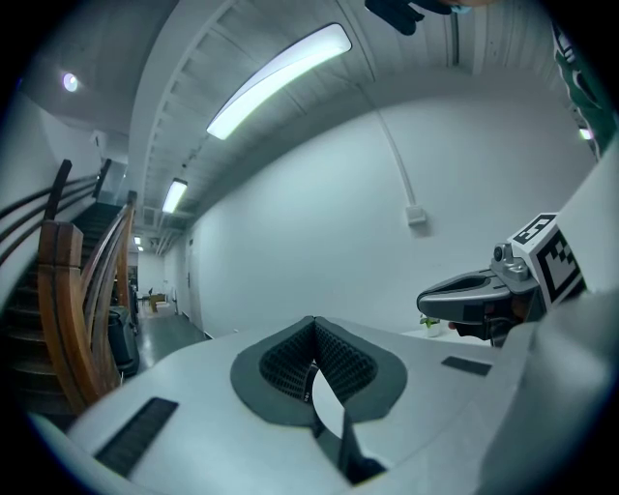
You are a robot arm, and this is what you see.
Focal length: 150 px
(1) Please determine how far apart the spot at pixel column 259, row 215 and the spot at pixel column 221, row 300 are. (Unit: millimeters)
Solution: about 1232mm
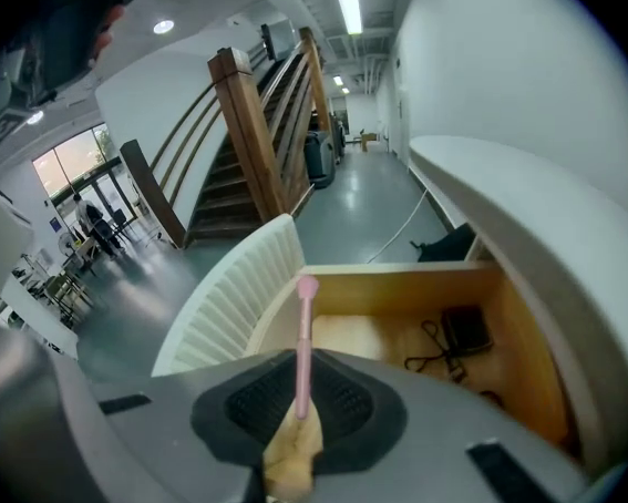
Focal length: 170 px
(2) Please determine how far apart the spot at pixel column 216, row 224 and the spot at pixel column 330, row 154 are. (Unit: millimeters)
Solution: about 1769mm
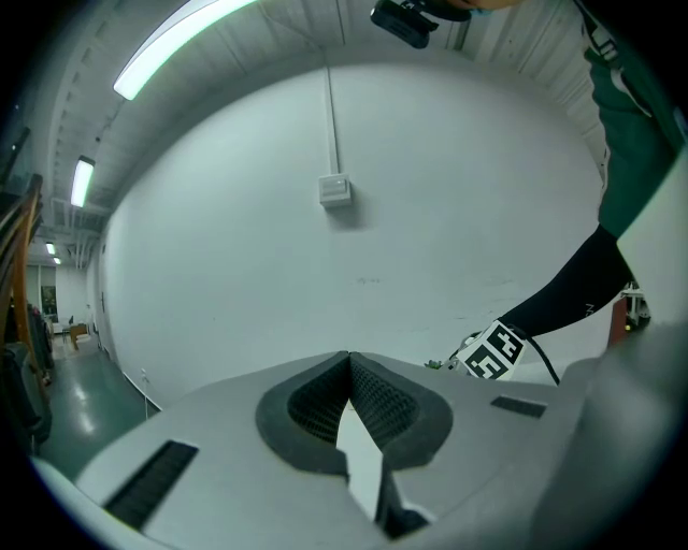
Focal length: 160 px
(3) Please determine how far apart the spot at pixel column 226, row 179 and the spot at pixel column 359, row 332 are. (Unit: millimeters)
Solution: about 767mm
